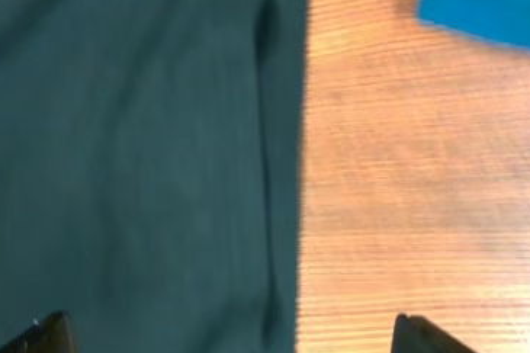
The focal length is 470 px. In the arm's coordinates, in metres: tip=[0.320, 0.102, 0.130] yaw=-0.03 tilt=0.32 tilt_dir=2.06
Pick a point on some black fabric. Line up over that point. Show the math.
Black fabric: at (42, 50)
Going straight down, the gripper lands at: (291, 191)
Gap right in the image ≈ -0.132 m
Gap up in the image ≈ 0.069 m
Image right, in the arm's axes = (cos(yaw), sin(yaw)) = (cos(-0.03), sin(-0.03)) = (1.000, -0.030)
Image up, in the arm's axes = (-sin(yaw), cos(yaw)) = (0.030, 1.000)
Move = gap right * image right + gap up * image up = -0.132 * (1.000, -0.030) + 0.069 * (0.030, 1.000) = (-0.130, 0.073) m
Target = tip + move = (0.320, 0.102) + (-0.130, 0.073) = (0.190, 0.175) m
Distance to move = sqrt((-0.130)^2 + 0.073^2) = 0.149 m
Lined up before the move (within 0.02 m)? 0.149 >= 0.02, so no
